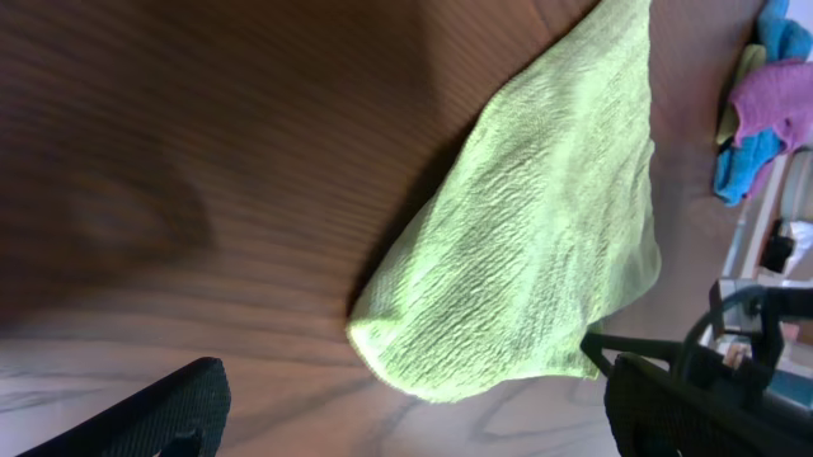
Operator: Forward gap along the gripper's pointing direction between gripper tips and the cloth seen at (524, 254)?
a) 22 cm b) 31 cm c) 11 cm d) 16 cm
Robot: c
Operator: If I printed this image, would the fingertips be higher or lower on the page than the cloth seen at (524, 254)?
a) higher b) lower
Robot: b
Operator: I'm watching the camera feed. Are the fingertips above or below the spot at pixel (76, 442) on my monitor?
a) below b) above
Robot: b
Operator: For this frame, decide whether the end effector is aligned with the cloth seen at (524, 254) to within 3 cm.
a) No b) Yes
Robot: a
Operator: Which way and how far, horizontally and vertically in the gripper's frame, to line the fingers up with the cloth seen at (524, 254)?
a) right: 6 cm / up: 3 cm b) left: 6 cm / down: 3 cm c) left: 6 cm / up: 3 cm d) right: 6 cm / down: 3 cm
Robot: d
